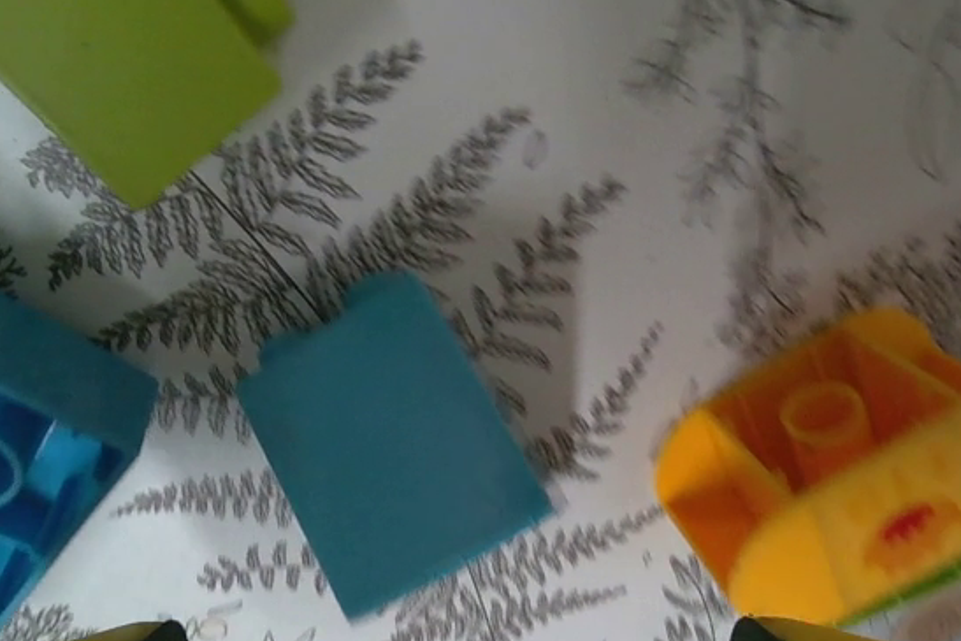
The depth of the blue lego at pixel (x=401, y=469) is 9.5 cm.
The estimated width of the blue lego at pixel (x=401, y=469) is 3.2 cm.
